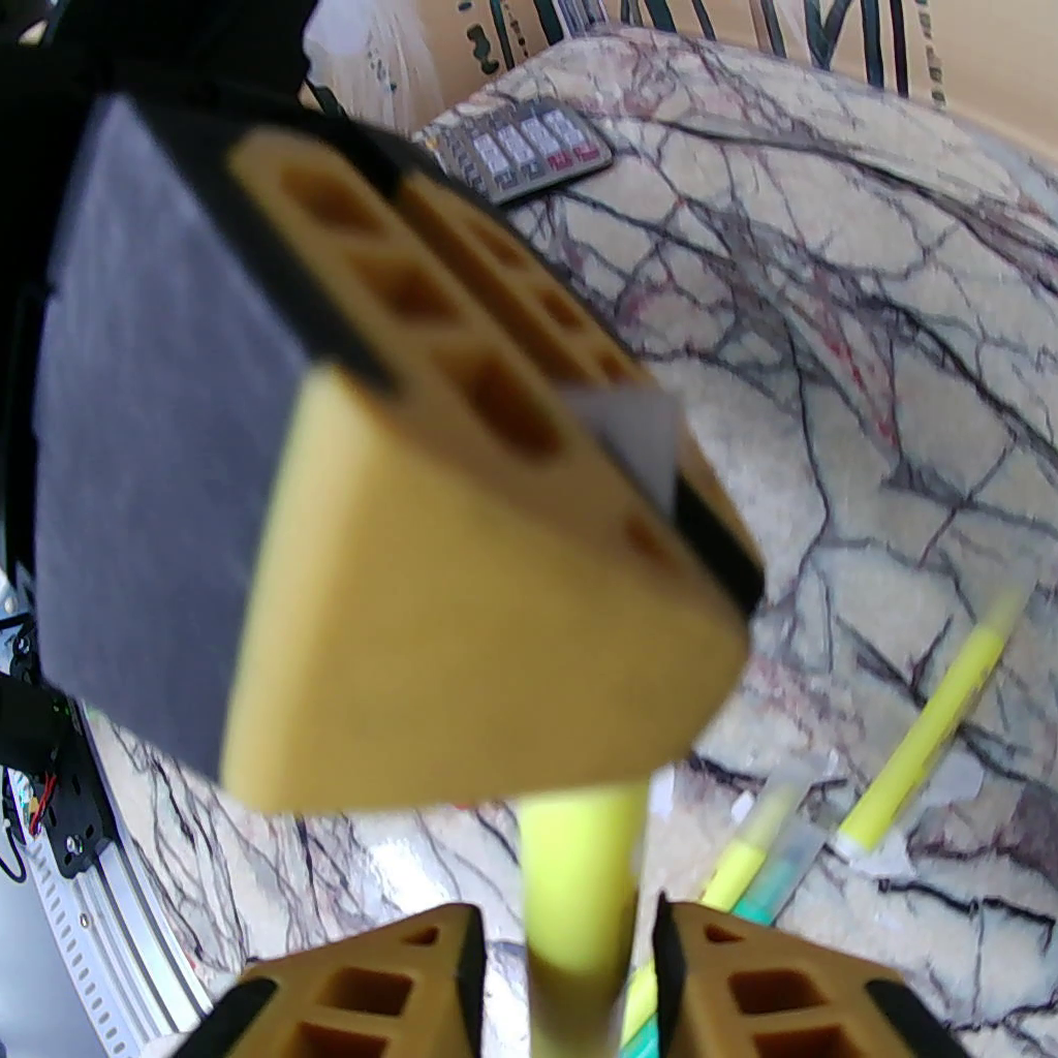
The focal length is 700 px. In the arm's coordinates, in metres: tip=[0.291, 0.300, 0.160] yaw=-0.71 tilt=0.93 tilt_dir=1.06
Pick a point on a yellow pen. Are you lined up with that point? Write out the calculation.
Yellow pen: at (585, 857)
Going straight down, the gripper lands at: (590, 879)
Gap right in the image ≈ 0.005 m
Gap up in the image ≈ 0.004 m
Image right, in the arm's axes = (cos(yaw), sin(yaw)) = (cos(-0.71), sin(-0.71)) = (0.758, -0.652)
Image up, in the arm's axes = (-sin(yaw), cos(yaw)) = (0.652, 0.758)
Move = gap right × image right + gap up × image up = 0.005 × (0.758, -0.652) + 0.004 × (0.652, 0.758) = (0.006, 0.000) m
Goal = tip + move = (0.291, 0.300) + (0.006, 0.000) = (0.297, 0.300) m
Length of the move = √(0.006² + 0.000²) = 0.006 m
Lined up (within 0.02 m)? 0.006 < 0.02, so yes
